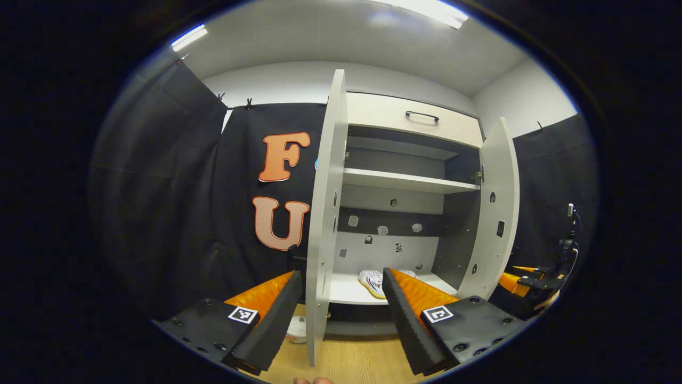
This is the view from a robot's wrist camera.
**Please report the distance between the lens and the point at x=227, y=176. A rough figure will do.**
It's about 79 cm away.

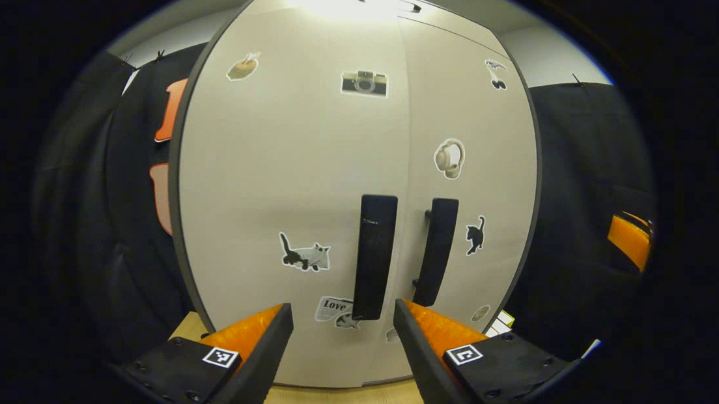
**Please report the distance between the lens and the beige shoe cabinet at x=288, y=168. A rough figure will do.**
It's about 20 cm away.

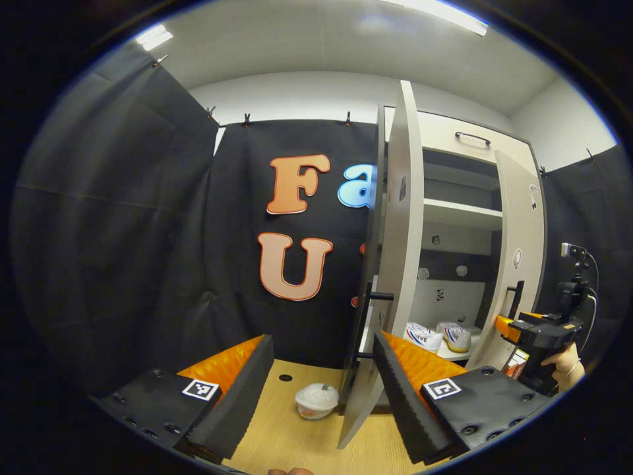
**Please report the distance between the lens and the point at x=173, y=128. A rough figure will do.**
It's about 53 cm away.

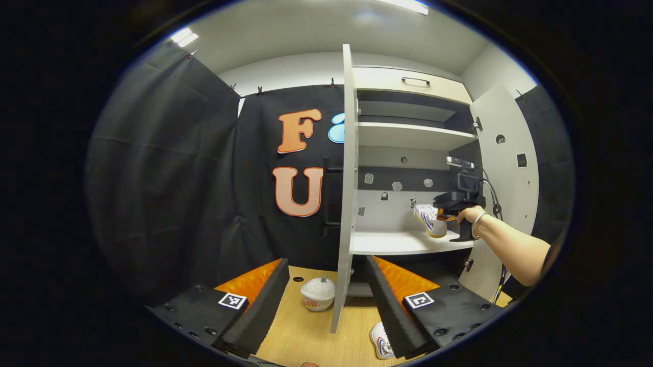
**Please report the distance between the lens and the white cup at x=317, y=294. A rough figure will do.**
It's about 45 cm away.

